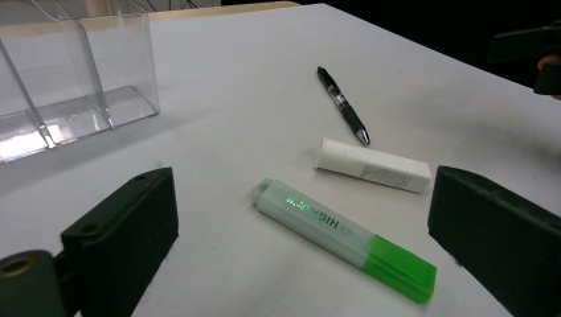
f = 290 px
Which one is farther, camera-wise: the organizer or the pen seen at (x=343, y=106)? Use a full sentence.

Between the organizer and the pen seen at (x=343, y=106), the greater distance from the camera belongs to the pen.

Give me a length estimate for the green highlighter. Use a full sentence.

The estimate for the length of the green highlighter is 11.9 cm.

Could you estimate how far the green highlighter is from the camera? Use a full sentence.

The depth of the green highlighter is 16.6 cm.

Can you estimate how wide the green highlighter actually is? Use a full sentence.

A gripper closing on the green highlighter needs an opening of about 2.2 cm.

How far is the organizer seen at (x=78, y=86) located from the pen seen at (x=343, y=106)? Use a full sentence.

The distance of the organizer seen at (x=78, y=86) from the pen seen at (x=343, y=106) is about 23.0 cm.

